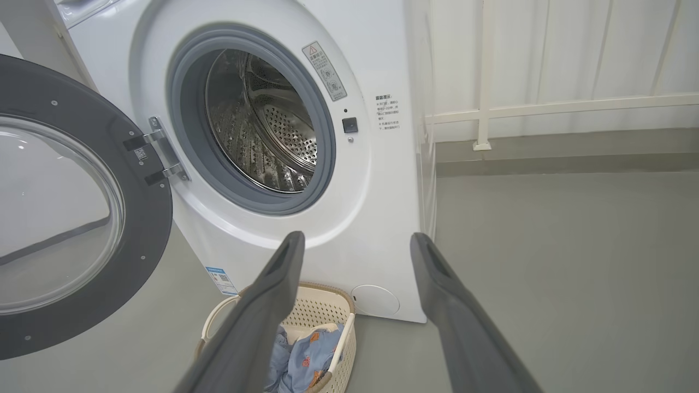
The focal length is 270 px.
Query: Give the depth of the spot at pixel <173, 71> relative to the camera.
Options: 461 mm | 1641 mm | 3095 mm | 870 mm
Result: 461 mm
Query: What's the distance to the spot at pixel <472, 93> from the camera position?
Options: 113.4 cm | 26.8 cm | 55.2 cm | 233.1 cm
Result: 113.4 cm
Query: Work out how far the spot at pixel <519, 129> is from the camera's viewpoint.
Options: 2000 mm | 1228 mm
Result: 1228 mm
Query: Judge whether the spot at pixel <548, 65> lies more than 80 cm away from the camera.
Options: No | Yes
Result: Yes
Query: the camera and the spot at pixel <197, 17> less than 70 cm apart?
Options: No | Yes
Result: Yes
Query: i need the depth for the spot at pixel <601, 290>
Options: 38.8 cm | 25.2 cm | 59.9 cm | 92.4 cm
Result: 59.9 cm
